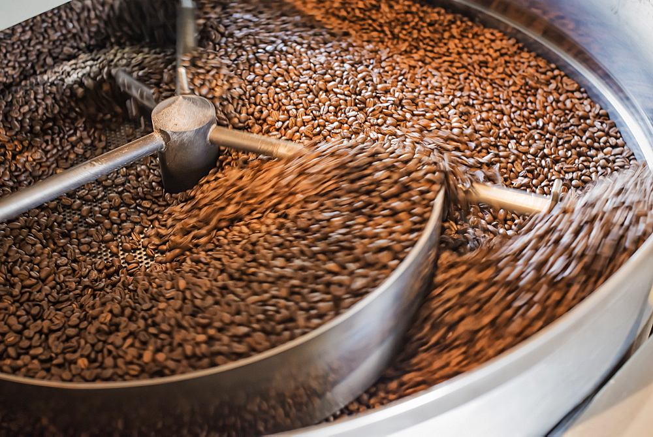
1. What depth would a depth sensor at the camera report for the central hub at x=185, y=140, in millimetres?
711 millimetres
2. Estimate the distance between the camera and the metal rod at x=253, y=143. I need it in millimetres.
707 millimetres
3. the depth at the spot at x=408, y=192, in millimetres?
630 millimetres
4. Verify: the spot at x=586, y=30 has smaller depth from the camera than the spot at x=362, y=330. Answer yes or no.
No
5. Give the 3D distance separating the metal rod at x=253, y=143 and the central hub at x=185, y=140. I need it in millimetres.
68 millimetres
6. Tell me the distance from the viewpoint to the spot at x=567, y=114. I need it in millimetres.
834 millimetres
